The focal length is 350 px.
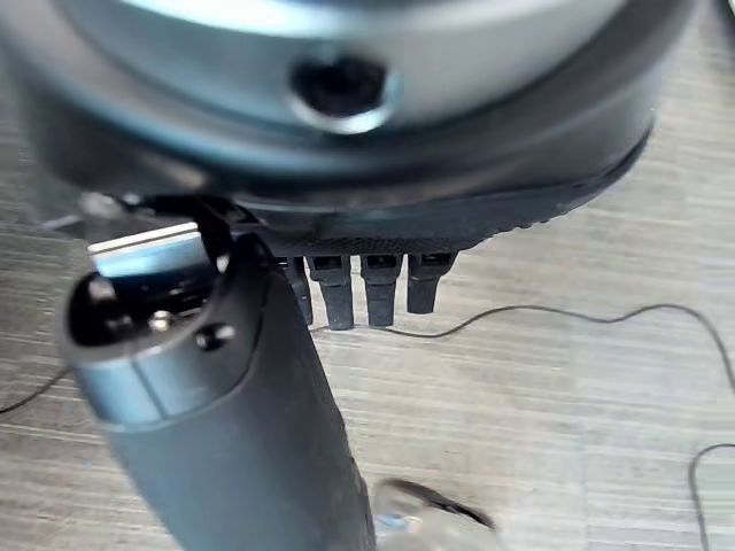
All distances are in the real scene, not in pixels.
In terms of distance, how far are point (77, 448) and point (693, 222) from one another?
146.8 centimetres

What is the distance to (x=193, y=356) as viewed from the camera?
48 mm

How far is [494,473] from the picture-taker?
25.95 inches

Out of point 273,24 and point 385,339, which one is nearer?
point 273,24

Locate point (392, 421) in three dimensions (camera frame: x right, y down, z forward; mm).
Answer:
(51, 264, 683)

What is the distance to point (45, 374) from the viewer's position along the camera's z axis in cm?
69.0

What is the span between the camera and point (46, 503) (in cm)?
61.2

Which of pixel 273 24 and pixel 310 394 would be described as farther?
pixel 310 394

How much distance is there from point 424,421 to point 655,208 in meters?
0.80

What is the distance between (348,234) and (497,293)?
771 millimetres

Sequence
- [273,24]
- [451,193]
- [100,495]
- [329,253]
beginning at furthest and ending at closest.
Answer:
[100,495]
[329,253]
[451,193]
[273,24]

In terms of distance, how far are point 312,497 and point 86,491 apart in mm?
812

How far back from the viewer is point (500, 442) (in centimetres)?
67.8

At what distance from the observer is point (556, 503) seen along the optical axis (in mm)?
644

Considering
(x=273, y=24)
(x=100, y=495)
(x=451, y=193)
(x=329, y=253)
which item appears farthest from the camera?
(x=100, y=495)

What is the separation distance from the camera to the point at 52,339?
71.6 cm

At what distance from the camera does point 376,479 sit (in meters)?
0.65

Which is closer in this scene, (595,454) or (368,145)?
(368,145)

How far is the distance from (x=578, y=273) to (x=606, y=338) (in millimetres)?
155

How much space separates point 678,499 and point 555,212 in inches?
35.92

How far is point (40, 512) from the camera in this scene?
1.987 feet

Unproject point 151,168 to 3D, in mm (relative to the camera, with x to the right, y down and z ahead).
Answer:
(-31, -17, 50)

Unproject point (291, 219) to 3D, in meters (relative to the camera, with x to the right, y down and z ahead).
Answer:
(-0.014, -0.013, 0.065)
